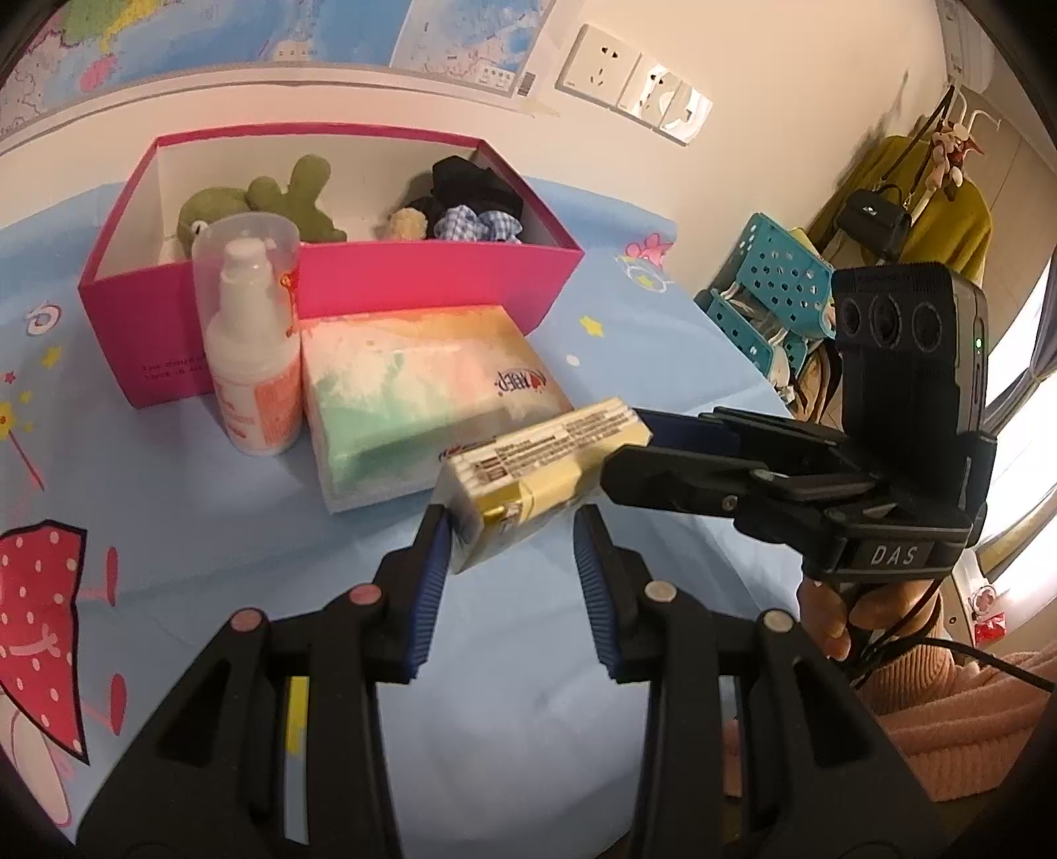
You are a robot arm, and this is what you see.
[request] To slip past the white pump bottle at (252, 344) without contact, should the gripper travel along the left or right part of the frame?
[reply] right
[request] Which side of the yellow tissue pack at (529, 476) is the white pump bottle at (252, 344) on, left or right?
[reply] left
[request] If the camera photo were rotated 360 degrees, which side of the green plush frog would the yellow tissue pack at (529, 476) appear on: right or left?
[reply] right
